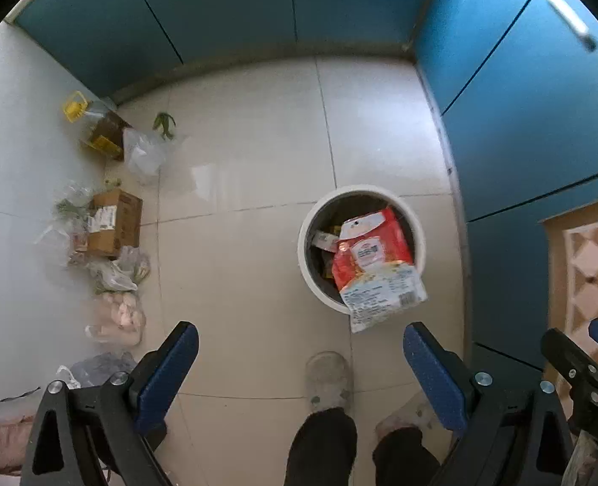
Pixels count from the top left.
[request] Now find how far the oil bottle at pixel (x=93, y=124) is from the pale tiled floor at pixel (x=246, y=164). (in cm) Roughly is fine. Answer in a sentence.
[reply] The distance separating the pale tiled floor at pixel (x=246, y=164) and the oil bottle at pixel (x=93, y=124) is roughly 56 cm.
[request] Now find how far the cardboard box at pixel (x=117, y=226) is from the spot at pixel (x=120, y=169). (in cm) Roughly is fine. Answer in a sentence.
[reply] The distance separating the spot at pixel (x=120, y=169) and the cardboard box at pixel (x=117, y=226) is roughly 31 cm.
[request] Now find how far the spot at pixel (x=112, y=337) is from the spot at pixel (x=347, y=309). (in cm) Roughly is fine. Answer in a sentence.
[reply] The distance separating the spot at pixel (x=347, y=309) and the spot at pixel (x=112, y=337) is roughly 74 cm.
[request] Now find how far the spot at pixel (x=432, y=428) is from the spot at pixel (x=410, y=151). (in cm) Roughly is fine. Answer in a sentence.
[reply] The distance separating the spot at pixel (x=410, y=151) and the spot at pixel (x=432, y=428) is roughly 93 cm.
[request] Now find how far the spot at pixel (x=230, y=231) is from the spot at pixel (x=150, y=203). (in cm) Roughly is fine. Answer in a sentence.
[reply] The distance separating the spot at pixel (x=150, y=203) and the spot at pixel (x=230, y=231) is roughly 32 cm.
